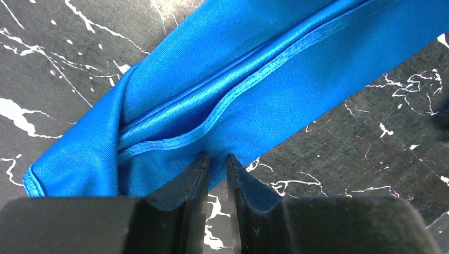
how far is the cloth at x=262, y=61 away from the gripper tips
~6.6 centimeters.
